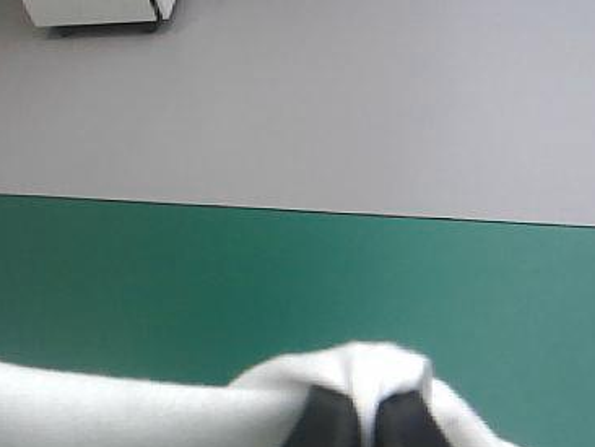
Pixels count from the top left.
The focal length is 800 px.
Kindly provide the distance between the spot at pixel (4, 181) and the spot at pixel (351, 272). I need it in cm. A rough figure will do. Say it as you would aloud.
One hundred forty-two centimetres
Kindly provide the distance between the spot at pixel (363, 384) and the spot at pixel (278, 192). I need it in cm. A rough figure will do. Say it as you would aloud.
One hundred fifty-nine centimetres
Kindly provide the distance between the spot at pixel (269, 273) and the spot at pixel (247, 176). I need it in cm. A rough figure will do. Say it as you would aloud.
One hundred five centimetres
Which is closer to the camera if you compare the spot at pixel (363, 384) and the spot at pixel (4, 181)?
The spot at pixel (363, 384)
